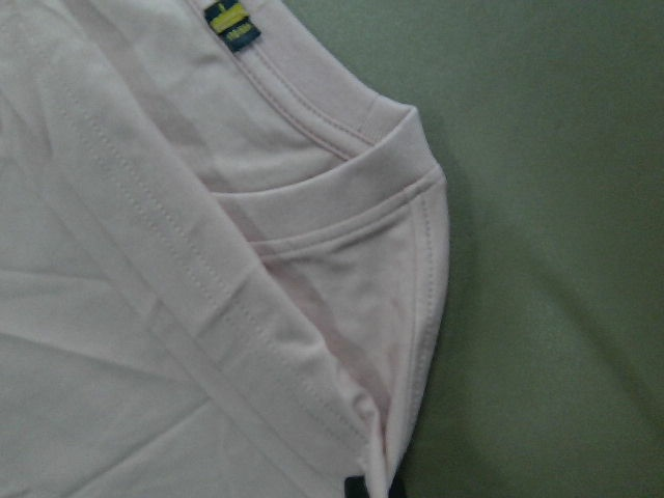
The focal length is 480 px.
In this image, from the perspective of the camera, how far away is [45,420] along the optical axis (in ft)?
0.507

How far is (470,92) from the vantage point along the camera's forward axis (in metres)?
0.152

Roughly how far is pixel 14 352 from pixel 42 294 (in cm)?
2.1

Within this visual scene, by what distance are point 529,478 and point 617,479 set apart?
27mm

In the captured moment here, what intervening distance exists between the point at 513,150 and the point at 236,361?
0.110 meters

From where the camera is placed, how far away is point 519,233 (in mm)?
151

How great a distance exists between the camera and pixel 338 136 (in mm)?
153

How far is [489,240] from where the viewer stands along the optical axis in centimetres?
15.1

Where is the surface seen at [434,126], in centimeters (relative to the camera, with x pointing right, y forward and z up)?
(3.2, 15.3, 3.9)

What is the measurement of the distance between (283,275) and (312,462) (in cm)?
5.9

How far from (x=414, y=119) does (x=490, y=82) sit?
0.089 ft

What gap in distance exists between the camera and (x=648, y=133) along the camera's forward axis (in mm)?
150

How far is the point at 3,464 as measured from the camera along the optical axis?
15.5 cm

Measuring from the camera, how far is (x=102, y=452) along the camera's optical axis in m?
0.154

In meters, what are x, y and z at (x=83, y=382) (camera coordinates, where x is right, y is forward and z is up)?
(-0.080, 0.154, -0.043)

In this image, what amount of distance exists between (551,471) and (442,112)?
11.8cm

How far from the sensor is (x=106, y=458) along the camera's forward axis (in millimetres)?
153

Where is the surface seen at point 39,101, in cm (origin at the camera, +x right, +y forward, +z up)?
(-9.5, 15.5, 4.8)
